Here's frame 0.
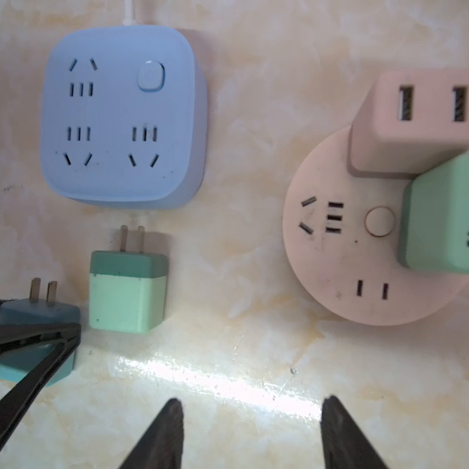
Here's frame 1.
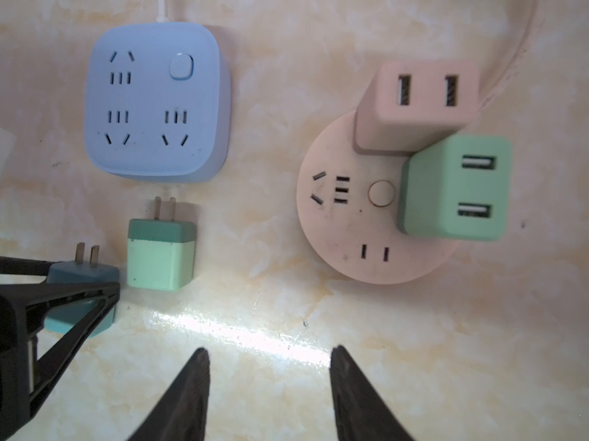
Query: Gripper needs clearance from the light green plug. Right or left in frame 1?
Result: Right
